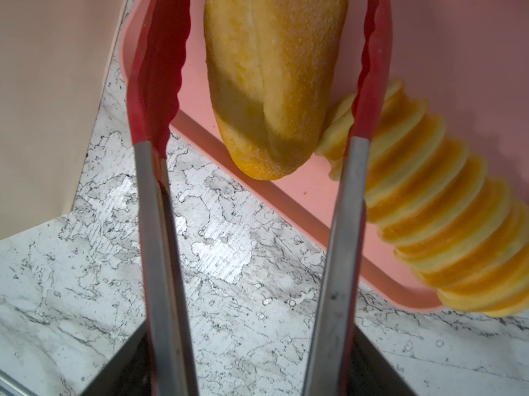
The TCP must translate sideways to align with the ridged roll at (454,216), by 103 mm to the right.
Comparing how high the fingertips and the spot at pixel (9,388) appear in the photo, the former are higher.
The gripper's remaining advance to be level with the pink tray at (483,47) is 107 mm.
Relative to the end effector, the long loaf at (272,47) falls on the right.
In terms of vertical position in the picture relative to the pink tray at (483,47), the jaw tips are further down.
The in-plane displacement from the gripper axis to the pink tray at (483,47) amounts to 136 mm to the right and 79 mm up.
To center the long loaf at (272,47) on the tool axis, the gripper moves 12 mm to the right and 81 mm up.
